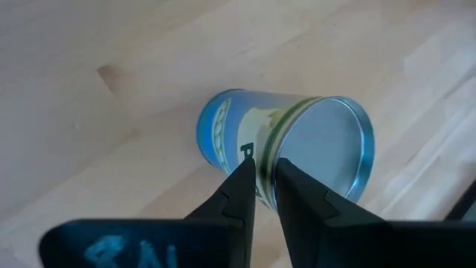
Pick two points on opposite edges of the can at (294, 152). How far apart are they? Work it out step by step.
Real size ≈ 11.2 cm
Endpoints: (198, 146), (373, 158)
Size in the image = sqrt((373 - 198)^2 + (158 - 146)^2) = 175 px
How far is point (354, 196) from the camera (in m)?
0.126
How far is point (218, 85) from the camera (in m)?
0.180
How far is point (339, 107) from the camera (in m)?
0.113
